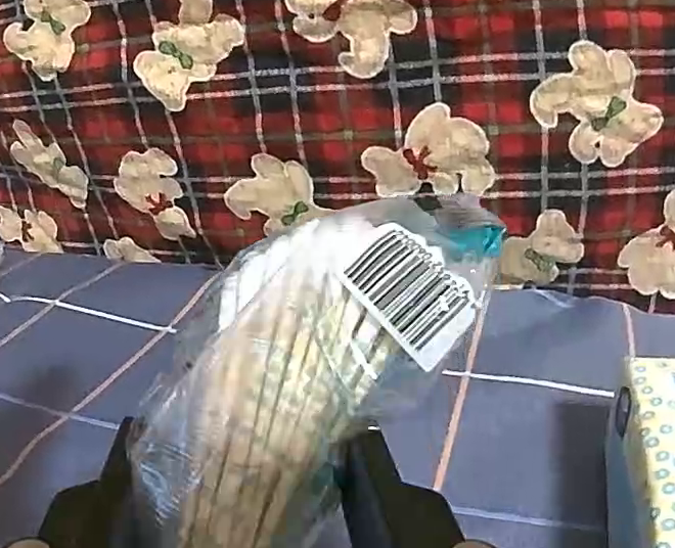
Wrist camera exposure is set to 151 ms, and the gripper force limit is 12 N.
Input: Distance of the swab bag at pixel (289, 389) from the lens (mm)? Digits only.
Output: 100
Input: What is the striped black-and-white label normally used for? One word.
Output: Scanning
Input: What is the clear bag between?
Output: The clear bag is between the black gripper's jaws.
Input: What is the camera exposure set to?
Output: 151 ms
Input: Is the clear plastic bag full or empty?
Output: The bag is full of thin sticks.
